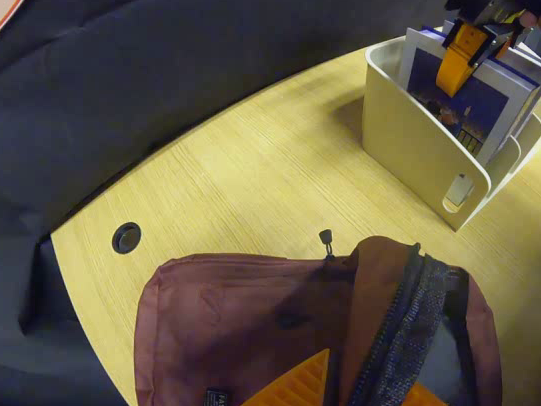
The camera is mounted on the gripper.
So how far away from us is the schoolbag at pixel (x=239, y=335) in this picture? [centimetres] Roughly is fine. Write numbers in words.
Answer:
Twenty-nine centimetres
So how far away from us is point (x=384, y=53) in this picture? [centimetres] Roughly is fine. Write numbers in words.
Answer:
Thirty-six centimetres
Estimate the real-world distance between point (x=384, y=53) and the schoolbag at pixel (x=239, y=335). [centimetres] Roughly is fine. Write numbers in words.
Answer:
Forty-two centimetres
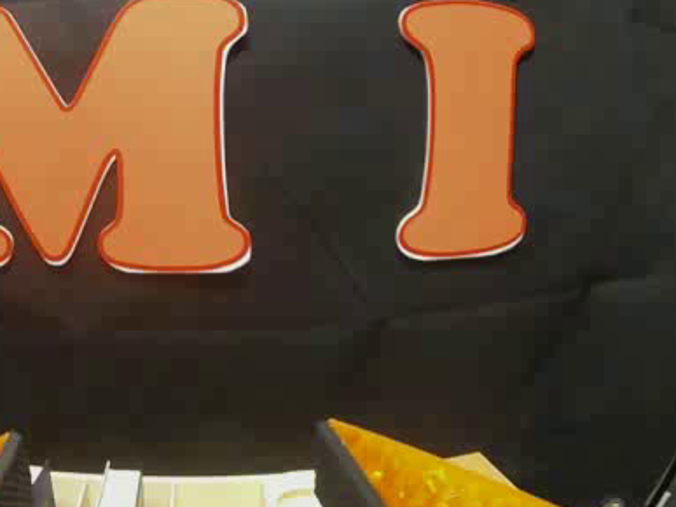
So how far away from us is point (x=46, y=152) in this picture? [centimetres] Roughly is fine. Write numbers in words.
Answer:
Forty-eight centimetres
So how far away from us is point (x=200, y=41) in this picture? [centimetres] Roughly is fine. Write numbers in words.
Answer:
Forty-nine centimetres
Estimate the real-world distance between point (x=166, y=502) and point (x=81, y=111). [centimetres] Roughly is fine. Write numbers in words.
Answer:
Forty-three centimetres
